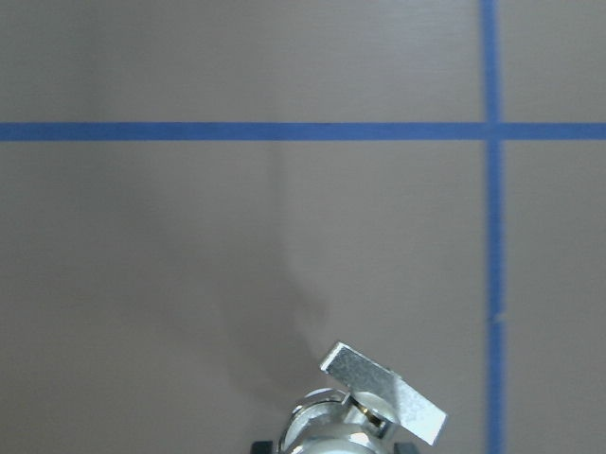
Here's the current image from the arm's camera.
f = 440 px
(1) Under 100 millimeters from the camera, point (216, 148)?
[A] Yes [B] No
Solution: B
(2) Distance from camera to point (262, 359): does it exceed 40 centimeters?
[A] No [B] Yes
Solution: A
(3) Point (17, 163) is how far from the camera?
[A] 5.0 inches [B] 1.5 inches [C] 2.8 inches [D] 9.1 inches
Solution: D
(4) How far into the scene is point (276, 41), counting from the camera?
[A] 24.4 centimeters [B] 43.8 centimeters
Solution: A
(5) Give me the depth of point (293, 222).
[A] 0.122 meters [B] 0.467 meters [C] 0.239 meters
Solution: C
